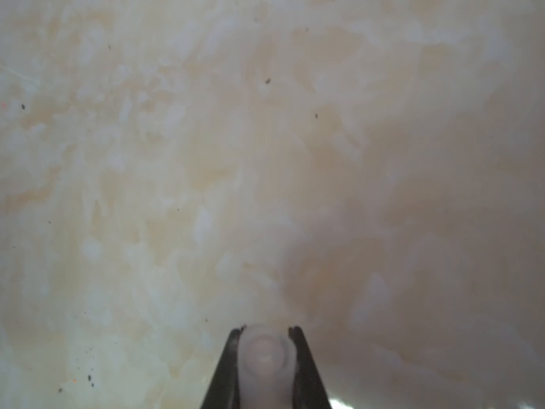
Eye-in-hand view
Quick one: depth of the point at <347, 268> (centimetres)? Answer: 11.5 cm
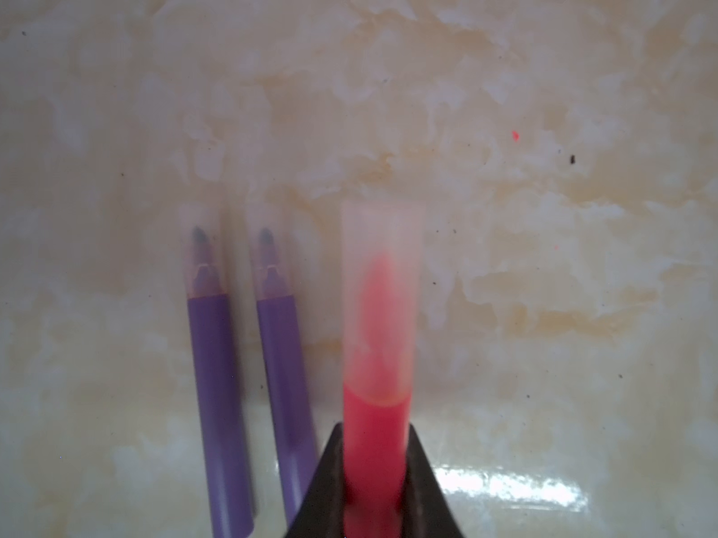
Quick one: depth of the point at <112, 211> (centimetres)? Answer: 13.8 cm
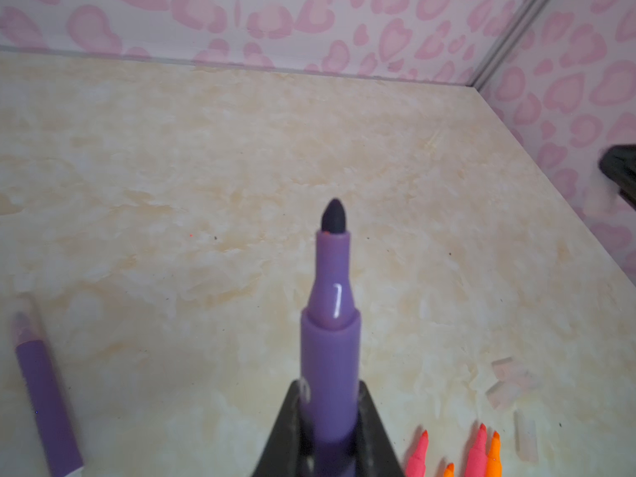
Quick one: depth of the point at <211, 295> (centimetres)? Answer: 27.6 cm
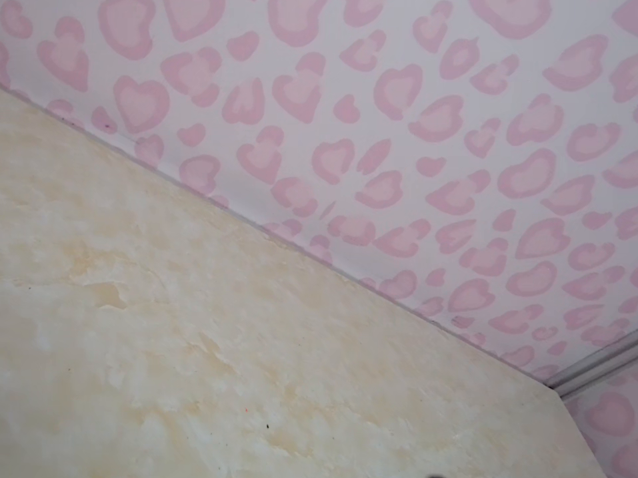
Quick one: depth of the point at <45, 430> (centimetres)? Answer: 27.3 cm
